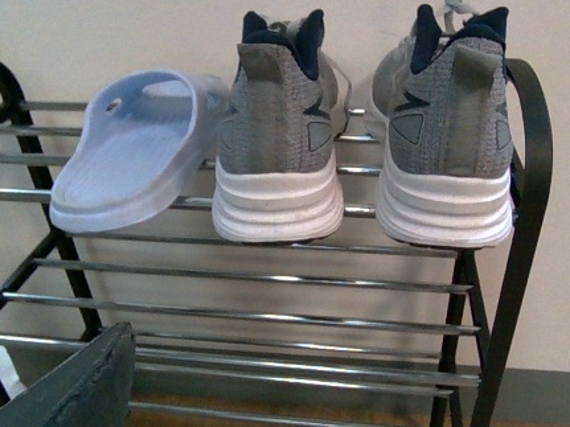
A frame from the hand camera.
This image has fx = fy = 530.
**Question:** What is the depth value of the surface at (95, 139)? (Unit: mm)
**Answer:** 417 mm

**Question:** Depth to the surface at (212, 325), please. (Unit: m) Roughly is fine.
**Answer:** 0.75 m

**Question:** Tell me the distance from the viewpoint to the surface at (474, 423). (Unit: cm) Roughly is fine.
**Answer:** 44 cm

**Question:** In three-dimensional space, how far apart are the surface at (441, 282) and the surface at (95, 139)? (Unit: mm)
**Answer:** 430 mm

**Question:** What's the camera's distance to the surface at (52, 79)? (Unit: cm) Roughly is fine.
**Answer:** 57 cm

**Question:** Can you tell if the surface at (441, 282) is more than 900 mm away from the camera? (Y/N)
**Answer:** N

